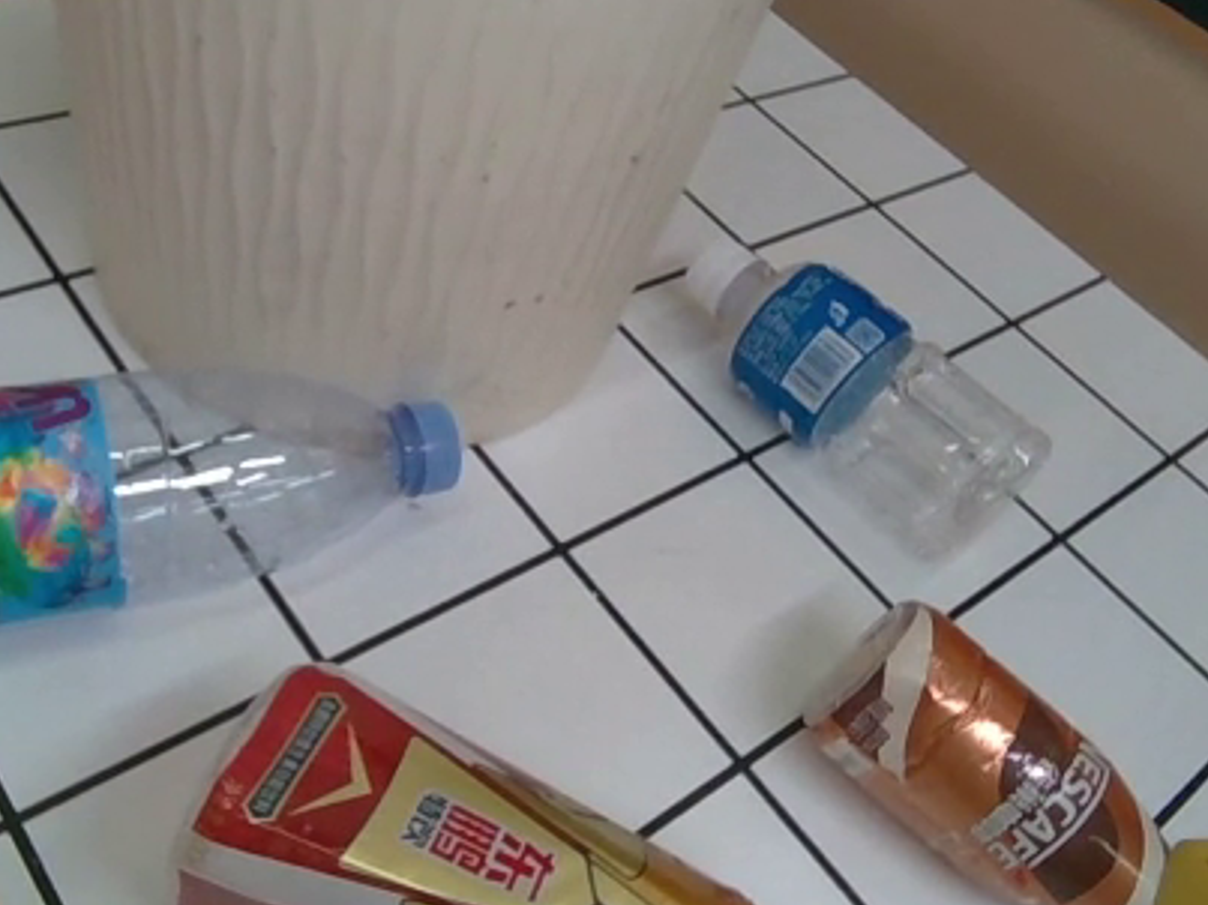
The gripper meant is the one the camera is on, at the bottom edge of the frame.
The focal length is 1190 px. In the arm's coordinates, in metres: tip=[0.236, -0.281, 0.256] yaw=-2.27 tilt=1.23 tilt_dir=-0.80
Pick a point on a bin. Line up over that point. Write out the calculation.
Bin: at (385, 40)
Spot straight below the gripper: below the picture
Error right in the picture ~ -0.031 m
Error up in the picture ~ 0.246 m
Picture right, in the arm's axes = (cos(yaw), sin(yaw)) = (cos(-2.27), sin(-2.27)) = (-0.644, -0.765)
Picture up, in the arm's axes = (-sin(yaw), cos(yaw)) = (0.765, -0.644)
Move = error right * picture right + error up * picture up = -0.031 * (-0.644, -0.765) + 0.246 * (0.765, -0.644) = (0.208, -0.135) m
New position = tip + move = (0.236, -0.281) + (0.208, -0.135) = (0.444, -0.416) m
Distance to move = sqrt(0.208**2 + (-0.135)**2) = 0.248 m
Lined up to begin with (within 0.02 m)? 0.248 >= 0.02, so no
